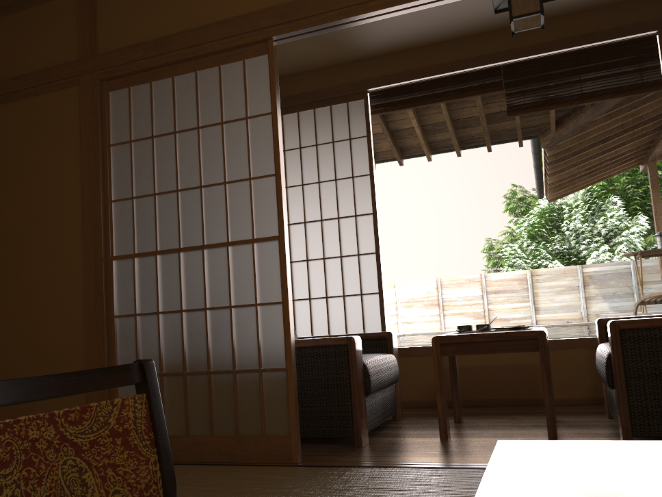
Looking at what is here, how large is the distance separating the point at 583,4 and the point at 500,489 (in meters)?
3.87

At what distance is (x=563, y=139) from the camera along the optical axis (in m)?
5.54

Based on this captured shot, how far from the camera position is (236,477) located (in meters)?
2.45

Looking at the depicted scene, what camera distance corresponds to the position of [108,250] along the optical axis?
3070 mm

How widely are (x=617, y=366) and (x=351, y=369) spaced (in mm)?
1170

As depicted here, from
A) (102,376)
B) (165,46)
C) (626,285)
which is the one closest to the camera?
(102,376)

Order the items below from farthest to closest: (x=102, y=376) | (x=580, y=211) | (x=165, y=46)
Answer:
(x=580, y=211) > (x=165, y=46) > (x=102, y=376)

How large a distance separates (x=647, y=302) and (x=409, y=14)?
3.56 m

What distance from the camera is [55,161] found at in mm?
3224

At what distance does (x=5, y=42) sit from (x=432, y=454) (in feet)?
10.4

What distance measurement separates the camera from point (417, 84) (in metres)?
4.40

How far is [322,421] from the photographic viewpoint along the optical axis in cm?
295

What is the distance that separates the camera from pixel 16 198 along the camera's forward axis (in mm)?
3295

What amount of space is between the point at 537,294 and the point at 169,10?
8030mm

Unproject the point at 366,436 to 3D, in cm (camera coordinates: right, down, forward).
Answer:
(17, 92, 295)

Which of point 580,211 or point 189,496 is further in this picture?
point 580,211

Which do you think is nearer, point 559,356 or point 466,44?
point 559,356

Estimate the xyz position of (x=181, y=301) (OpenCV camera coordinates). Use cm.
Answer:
(-72, 25, 290)

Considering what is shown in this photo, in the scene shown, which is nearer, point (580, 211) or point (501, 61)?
point (501, 61)

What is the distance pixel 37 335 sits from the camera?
3155mm

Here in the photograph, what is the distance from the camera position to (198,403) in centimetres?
579

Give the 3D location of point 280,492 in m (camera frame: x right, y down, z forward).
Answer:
(-0.18, 0.88, 2.18)

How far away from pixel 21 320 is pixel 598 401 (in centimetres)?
338
